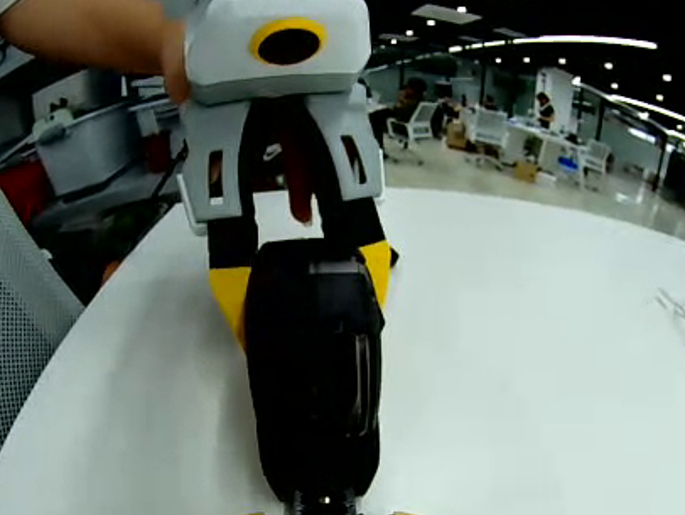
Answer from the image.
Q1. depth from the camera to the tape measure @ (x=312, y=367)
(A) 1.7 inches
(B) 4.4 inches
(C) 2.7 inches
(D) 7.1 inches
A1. B

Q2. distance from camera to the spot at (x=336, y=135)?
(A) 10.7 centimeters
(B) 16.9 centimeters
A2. B

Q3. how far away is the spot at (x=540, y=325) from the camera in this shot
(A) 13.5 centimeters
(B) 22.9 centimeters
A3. B

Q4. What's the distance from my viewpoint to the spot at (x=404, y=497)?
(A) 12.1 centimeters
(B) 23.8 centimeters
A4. A

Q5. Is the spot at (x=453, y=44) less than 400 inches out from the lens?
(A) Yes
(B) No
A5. A

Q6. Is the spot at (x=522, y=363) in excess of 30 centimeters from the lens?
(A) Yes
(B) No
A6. B

